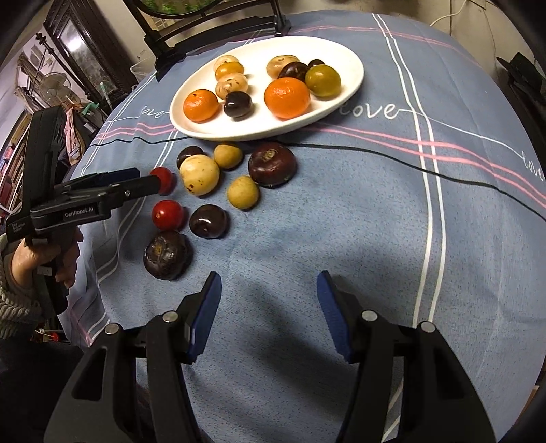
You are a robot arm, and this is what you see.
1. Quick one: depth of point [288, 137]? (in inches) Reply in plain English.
Point [288, 137] appears at a camera distance of 7.6 in.
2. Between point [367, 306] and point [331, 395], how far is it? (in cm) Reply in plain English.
Point [331, 395] and point [367, 306] sit about 6.9 cm from each other.
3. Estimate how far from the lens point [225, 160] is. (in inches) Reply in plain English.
Point [225, 160] has a depth from the camera of 7.5 in.
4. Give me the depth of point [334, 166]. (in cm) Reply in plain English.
In this image, the depth of point [334, 166] is roughly 16.6 cm.
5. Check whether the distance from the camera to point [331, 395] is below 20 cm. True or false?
true
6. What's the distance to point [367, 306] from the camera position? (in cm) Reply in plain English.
In this image, the depth of point [367, 306] is roughly 12.1 cm.
